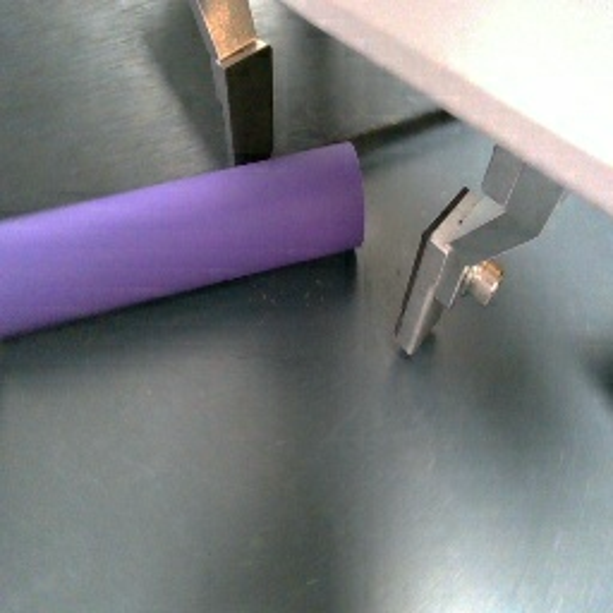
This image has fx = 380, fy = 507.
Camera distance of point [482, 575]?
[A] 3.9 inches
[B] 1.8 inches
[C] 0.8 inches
[A]
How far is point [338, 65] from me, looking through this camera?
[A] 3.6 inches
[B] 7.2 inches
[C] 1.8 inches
[B]
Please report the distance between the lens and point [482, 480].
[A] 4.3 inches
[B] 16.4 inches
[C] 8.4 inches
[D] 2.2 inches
[A]
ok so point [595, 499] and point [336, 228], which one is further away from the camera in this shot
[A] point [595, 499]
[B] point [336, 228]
[B]
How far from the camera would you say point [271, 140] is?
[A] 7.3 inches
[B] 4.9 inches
[A]
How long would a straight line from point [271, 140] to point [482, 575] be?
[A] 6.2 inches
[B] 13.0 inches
[A]
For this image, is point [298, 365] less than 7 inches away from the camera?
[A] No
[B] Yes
[B]
